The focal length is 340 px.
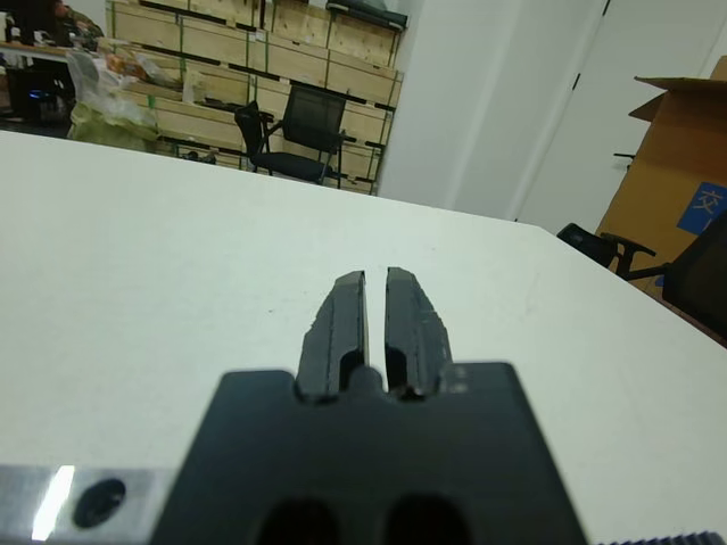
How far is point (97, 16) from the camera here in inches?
101.06

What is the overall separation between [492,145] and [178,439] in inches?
103.28

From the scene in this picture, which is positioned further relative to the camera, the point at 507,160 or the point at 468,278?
the point at 507,160

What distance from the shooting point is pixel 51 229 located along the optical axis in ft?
0.92

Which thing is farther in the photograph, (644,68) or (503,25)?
(503,25)

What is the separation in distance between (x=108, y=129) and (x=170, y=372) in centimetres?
229.8

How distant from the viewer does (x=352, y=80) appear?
2.27 meters

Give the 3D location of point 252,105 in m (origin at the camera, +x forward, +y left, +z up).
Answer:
(2.207, 0.699, 1.049)

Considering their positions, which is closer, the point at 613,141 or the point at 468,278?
the point at 468,278

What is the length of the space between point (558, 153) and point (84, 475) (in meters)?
2.65

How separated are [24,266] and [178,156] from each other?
2.32m

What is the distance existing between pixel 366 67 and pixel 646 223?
1.82m

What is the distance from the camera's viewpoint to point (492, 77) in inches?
86.53

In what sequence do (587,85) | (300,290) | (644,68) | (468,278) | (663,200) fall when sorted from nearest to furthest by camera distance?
(300,290) < (468,278) < (663,200) < (644,68) < (587,85)

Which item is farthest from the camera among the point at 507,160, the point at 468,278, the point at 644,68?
the point at 507,160

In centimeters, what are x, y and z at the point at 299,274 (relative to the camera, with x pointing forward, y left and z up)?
(29.7, 5.5, -0.2)

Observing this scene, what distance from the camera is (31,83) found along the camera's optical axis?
2857 mm

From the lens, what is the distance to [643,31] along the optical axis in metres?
1.68

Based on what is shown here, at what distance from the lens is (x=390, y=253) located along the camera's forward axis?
0.38m

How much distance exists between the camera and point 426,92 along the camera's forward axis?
2.23 meters

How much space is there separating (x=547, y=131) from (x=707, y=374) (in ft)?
8.08

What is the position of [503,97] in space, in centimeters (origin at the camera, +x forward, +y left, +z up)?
(224.6, -92.2, 115.2)

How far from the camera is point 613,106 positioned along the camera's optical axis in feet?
5.99
